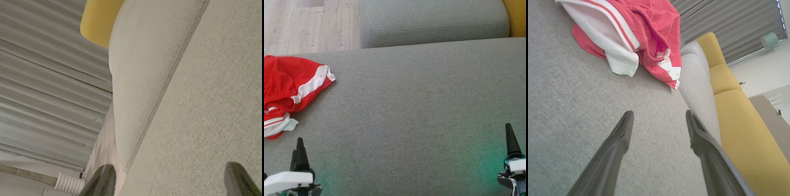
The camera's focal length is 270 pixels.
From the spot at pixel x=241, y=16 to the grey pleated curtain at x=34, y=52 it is 3.7 m.
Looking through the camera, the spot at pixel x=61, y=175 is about 3.4 m away.
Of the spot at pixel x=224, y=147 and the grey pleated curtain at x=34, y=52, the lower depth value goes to the spot at pixel x=224, y=147.
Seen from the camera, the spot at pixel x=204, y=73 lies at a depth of 0.3 m.
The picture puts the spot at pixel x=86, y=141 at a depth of 4.1 m.
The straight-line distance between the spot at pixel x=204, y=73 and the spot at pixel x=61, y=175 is 3.5 m.
